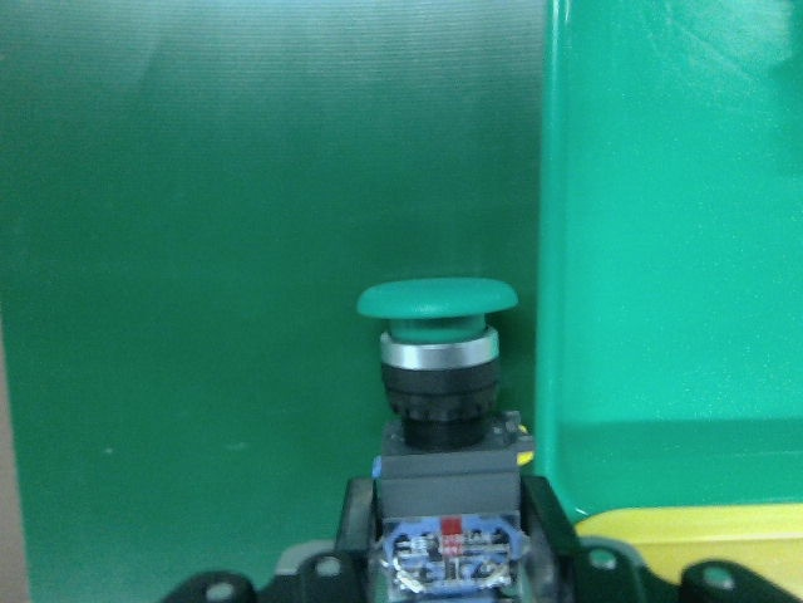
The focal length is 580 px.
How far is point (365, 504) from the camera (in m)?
0.141
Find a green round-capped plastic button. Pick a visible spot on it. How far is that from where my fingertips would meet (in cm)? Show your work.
Where the fingertips would meet: at (446, 511), depth ≈ 16.0 cm
Green round-capped plastic button: at (428, 310), depth ≈ 13.6 cm
Forward = object depth − fingertip depth = 13.6 − 16.0 = -2.4 cm
Right of the fingertips ≈ -0.6 cm
Down from the fingertips ≈ -5.5 cm
Straight-line distance = √(forward² + right² + down²) = √((-2.4)² + (-0.6)² + (-5.5)²) = 6.0 cm
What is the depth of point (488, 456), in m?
0.140
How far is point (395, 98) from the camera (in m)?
0.157
